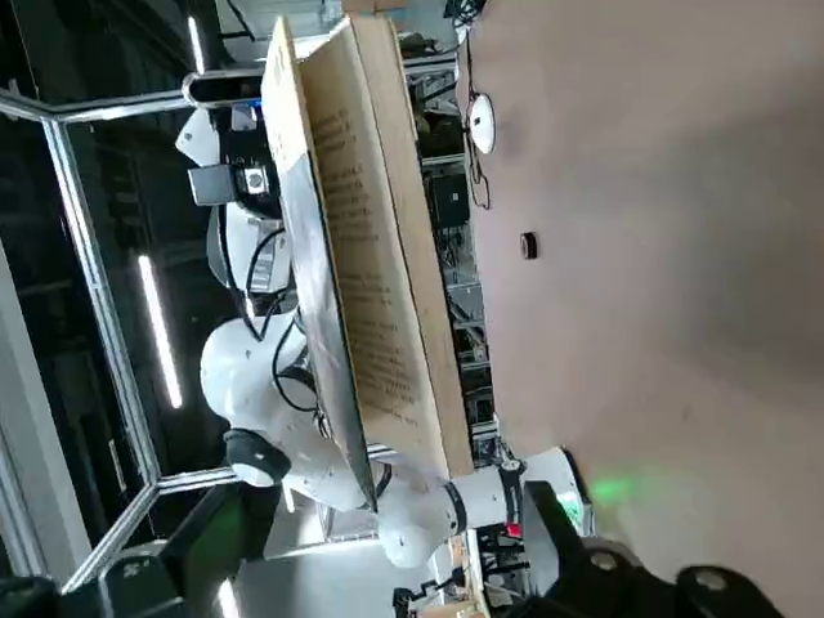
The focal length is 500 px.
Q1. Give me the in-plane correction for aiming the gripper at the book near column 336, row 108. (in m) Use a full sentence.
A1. Getting the TCP in line with the book near column 336, row 108 takes 0.026 meters to the left and 0.137 meters up.

